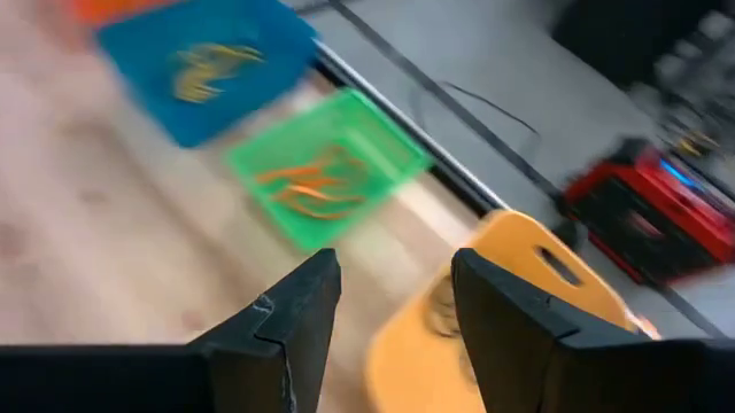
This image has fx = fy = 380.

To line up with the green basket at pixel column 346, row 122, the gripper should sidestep left.
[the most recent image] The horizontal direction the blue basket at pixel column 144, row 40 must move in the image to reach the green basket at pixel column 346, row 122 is right.
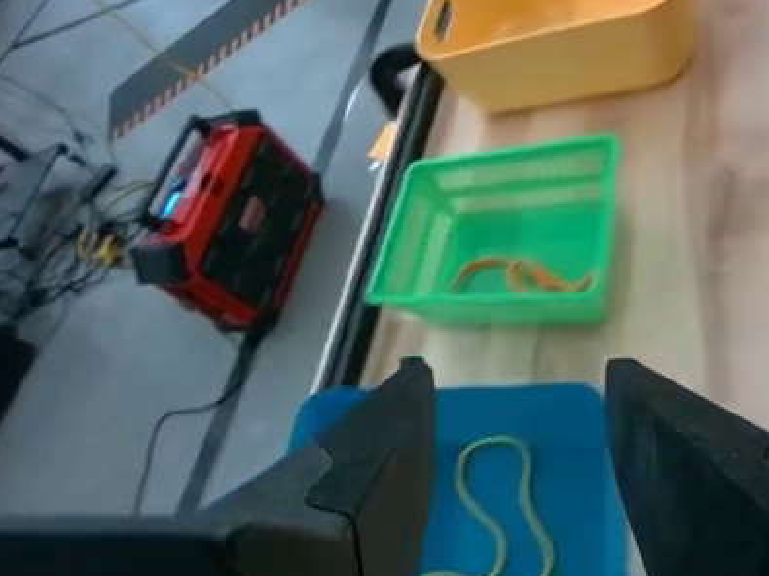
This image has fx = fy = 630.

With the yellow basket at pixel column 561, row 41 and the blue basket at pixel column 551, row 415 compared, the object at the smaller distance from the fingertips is the blue basket.
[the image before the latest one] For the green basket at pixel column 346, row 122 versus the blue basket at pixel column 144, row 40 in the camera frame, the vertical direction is down.
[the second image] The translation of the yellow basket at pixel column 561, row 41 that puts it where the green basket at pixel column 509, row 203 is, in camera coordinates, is 3cm to the left, 11cm down and 2cm forward.
